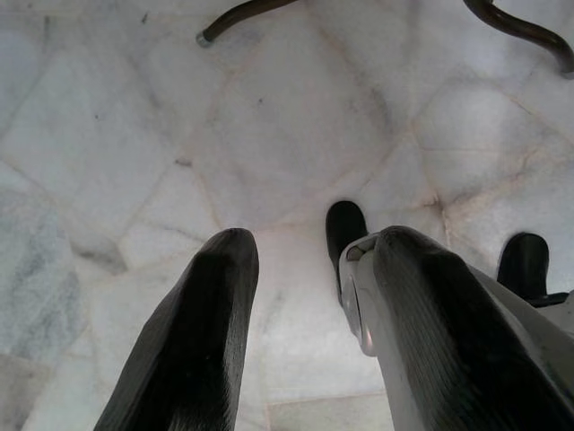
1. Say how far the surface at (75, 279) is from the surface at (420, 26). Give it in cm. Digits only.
81.1
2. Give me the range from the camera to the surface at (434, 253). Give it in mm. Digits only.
76
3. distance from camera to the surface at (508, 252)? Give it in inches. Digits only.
25.2
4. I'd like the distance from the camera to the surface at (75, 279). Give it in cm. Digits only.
72.4
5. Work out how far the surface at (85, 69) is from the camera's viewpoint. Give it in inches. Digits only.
28.2
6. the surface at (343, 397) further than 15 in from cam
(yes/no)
Yes
